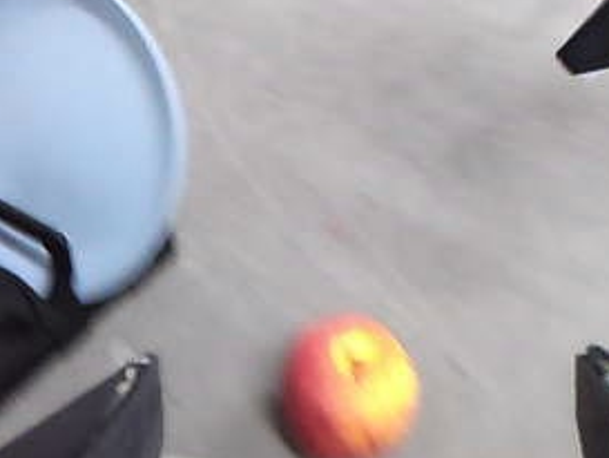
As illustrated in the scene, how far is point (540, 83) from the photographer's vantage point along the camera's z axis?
77.8 cm

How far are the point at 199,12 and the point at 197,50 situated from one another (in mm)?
53

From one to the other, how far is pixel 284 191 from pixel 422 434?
210mm

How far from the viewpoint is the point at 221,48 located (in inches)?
32.19

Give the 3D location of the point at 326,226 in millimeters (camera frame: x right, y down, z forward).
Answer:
(15, -2, 682)

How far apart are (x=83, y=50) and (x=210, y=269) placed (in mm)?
160

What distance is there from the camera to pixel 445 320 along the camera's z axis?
62.7 centimetres

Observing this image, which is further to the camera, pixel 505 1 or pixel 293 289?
pixel 505 1

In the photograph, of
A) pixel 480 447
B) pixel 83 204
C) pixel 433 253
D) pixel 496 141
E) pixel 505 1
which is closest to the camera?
pixel 480 447

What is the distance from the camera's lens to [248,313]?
63.5 cm

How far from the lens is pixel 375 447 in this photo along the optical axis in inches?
20.95

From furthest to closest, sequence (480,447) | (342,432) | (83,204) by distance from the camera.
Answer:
1. (83,204)
2. (480,447)
3. (342,432)

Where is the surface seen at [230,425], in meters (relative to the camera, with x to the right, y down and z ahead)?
(-0.041, 0.111, 0.582)

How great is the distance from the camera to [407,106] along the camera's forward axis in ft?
2.509

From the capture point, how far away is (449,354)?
2.002 feet

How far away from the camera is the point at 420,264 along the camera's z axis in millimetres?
659

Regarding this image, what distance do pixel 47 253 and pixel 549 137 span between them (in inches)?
14.50

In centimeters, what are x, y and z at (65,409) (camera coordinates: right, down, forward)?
(-2.6, 2.0, 11.6)

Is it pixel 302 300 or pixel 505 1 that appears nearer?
pixel 302 300

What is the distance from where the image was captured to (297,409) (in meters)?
0.541

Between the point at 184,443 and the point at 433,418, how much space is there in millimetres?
141

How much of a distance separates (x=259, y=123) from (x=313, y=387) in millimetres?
277

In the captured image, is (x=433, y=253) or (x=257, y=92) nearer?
(x=433, y=253)
